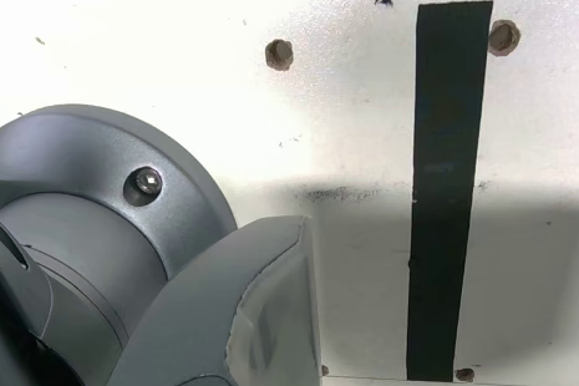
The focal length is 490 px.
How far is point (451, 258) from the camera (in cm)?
17.9
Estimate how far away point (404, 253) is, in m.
0.18
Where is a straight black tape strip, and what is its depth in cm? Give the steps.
Location: (448, 192)
Opposite edges: (412, 186), (473, 192)
Size in the image = sqrt((473 - 412)^2 + (192 - 186)^2) = 61 px
Actual size: about 2.0 cm
Distance = focal length * actual size / size in the image = 490 * 2.0 / 61 = 16.1 cm
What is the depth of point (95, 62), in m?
0.16
